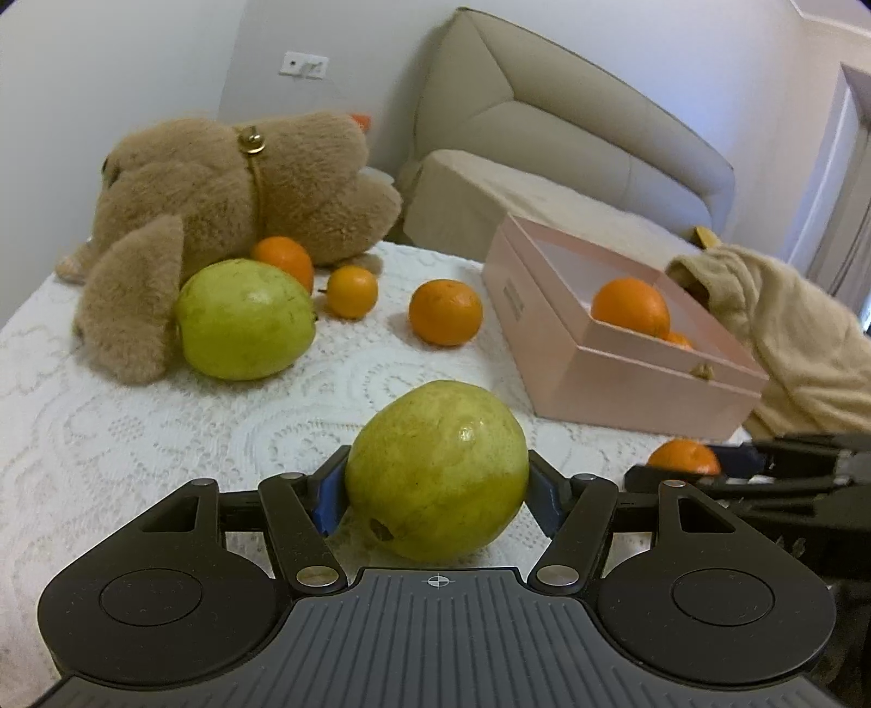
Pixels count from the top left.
Operator: Could you check if the pink box @ (585, 370) is to the left or right of the orange @ (446, 313) in this image?
A. left
B. right
Robot: B
Operator: Express, in the camera's frame, the shift needed to bring the green fruit @ (436, 472) to the location of the brown plush toy @ (191, 193): left/right, up/down, forward/back.
A. left: 13.5 centimeters, up: 12.3 centimeters, forward: 7.5 centimeters
B. right: 13.5 centimeters, down: 12.3 centimeters, forward: 7.5 centimeters
C. left: 13.5 centimeters, down: 12.3 centimeters, forward: 7.5 centimeters
D. right: 13.5 centimeters, up: 12.3 centimeters, forward: 7.5 centimeters
Robot: A
Operator: Would the robot find the orange @ (446, 313) narrow enough for its fingers, which open to 6 centimeters?
A. No
B. Yes
Robot: B
Operator: Can you tell me if the green fruit @ (436, 472) is too wide for a gripper that opens to 2.7 centimeters?
A. Yes
B. No
Robot: A
Operator: For reaching the green fruit @ (436, 472), does the orange @ (446, 313) go up or down in the picture?
A. down
B. up
Robot: A
